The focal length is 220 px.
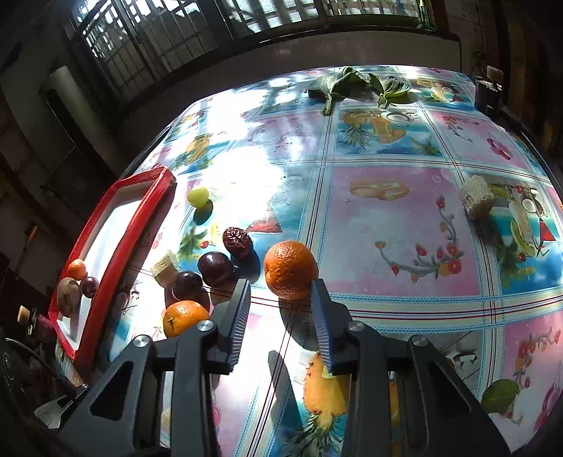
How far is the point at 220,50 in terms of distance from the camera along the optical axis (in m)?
0.972

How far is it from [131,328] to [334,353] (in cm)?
20.1

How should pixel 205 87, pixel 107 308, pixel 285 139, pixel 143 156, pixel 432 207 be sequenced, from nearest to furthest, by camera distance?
pixel 432 207
pixel 107 308
pixel 285 139
pixel 143 156
pixel 205 87

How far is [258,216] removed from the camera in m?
0.196

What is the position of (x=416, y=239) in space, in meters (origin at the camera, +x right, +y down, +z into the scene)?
(0.100, 0.005, 0.136)

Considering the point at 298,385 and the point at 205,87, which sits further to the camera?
the point at 205,87

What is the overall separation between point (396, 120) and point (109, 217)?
1.646 ft

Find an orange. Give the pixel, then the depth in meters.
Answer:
(290, 269), 0.120 meters

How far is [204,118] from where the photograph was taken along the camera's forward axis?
17.43 inches

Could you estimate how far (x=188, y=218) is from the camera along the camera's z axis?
228mm

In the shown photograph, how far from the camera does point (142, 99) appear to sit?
126.0 cm

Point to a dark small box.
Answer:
(487, 92)

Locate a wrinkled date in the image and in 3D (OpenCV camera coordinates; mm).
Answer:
(238, 241), at (-31, 7, 163)

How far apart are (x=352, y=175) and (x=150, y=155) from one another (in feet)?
1.591

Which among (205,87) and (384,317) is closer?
(384,317)

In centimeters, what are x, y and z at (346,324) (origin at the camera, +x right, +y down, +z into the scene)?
(2.6, 3.6, 7.5)

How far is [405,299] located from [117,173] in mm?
2090

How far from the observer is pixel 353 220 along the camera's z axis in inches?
6.40

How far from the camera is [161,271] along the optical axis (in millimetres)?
164

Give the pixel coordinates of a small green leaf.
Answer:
(500, 396)

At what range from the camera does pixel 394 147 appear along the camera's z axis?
199 mm

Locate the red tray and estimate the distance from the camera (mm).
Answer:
(116, 253), 194 mm
